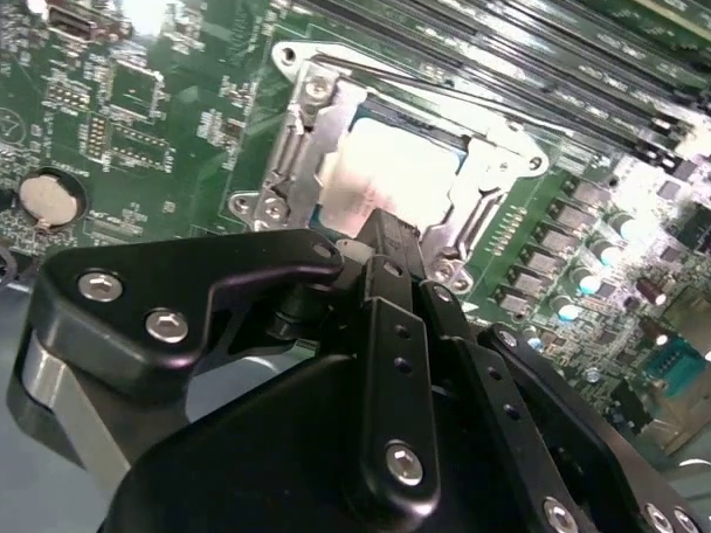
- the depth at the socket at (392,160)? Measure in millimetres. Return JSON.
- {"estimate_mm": 161}
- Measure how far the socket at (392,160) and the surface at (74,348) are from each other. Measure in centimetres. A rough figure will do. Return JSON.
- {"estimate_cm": 12}
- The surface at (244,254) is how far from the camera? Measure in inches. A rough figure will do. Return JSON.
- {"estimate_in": 4}
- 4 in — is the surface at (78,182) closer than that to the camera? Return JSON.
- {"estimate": false}
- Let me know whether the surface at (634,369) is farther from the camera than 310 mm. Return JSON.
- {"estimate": false}
